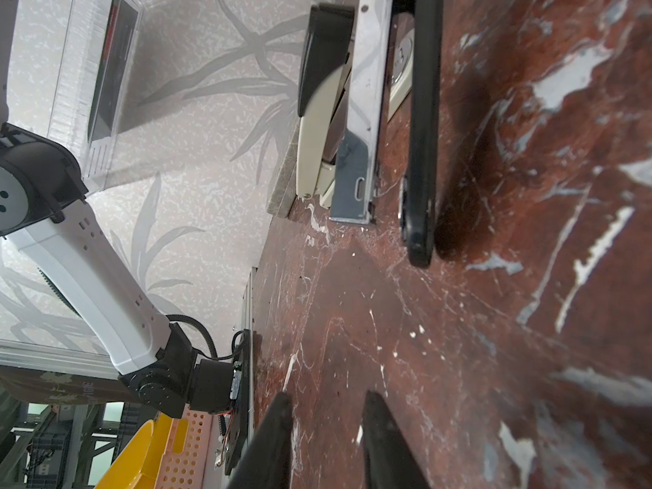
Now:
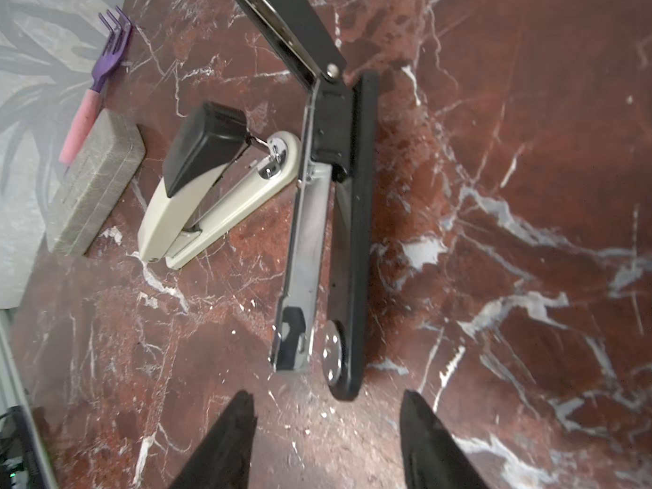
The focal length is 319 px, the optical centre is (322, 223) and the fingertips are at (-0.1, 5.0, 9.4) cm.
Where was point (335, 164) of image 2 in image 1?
out of view
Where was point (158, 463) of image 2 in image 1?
[295, 377]
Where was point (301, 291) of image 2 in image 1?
[360, 127]
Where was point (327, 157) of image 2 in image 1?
out of view
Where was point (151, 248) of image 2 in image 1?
[302, 179]
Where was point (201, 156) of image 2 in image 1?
[313, 56]
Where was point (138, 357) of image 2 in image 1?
[298, 288]
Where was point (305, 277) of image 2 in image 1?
[363, 115]
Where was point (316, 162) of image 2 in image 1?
out of view
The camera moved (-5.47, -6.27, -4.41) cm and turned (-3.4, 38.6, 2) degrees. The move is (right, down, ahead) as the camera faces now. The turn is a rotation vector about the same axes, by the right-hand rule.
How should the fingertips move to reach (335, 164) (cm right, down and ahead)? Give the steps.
In image 1: out of view, so can't triangulate
Depth ≈ 15.2 cm
Right of the camera ≈ 0.6 cm
Down from the camera ≈ -2.6 cm
From the fingertips = (right, down, depth) − fingertips = (0.6, -2.6, 15.2) − (-0.1, 5.0, 9.4) = (0.7, -7.6, 5.8) cm
Between the fingers? no
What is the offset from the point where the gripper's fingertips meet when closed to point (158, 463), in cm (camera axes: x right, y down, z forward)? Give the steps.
In image 1: (295, 377)
Lens distortion: small
Without the rotation = (295, 377) rotated by (3.4, -38.6, -2) degrees = (35, 409)
Disparity in x = 35 − 158 = -123 px
Pixels from centre = 35 − 322 = -287 px
Depth = (focal length × move right − pixels from centre × move ahead) ÷ disparity = (319 × (-5.47) − (-287) × (-4.41)) ÷ (-123) = (-1744.93 − 1265.67) ÷ (-123) = -3010.6 ÷ (-123) = 24.5 cm
Right of the camera ≈ -12.6 cm
Down from the camera ≈ 17.3 cm
From the fingertips = (right, down, depth) − fingertips = (-12.6, 17.3, 24.5) − (-0.1, 5.0, 9.4) = (-12.5, 12.3, 15.1) cm
Between the fingers? no
